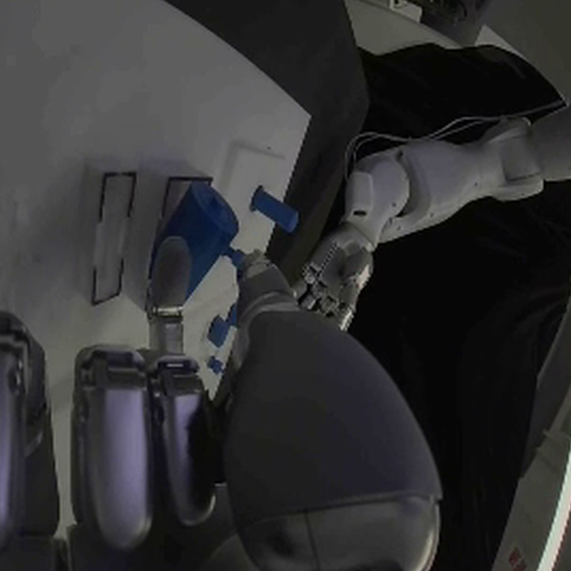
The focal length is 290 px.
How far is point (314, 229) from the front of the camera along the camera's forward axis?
2.103 ft

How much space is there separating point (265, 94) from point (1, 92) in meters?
0.193

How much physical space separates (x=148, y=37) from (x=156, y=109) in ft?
0.099

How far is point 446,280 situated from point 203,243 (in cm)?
106.7

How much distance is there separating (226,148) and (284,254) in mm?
300

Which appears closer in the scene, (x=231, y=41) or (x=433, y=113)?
(x=231, y=41)

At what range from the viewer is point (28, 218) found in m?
0.080

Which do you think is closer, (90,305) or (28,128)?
(28,128)

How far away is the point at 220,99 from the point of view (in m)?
0.169

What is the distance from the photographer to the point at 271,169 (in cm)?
28.4

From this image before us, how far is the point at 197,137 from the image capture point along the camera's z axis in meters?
0.164

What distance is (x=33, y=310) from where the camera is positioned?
9.5 cm

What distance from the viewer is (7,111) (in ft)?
0.193

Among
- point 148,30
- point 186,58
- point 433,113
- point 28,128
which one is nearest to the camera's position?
point 28,128

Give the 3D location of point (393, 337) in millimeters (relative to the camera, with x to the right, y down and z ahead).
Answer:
(387, 140, 1001)

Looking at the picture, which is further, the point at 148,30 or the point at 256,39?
the point at 256,39

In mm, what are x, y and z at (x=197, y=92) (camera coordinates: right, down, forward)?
(-46, -90, 147)

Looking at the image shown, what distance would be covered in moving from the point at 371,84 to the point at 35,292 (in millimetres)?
1393

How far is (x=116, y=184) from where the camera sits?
108mm

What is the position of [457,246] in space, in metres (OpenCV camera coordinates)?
(0.666, -0.129, 1.034)

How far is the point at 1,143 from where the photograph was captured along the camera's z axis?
0.060 metres

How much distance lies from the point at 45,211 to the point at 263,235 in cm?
25.6

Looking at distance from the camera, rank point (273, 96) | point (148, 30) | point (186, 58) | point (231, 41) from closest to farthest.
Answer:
point (148, 30) → point (186, 58) → point (231, 41) → point (273, 96)
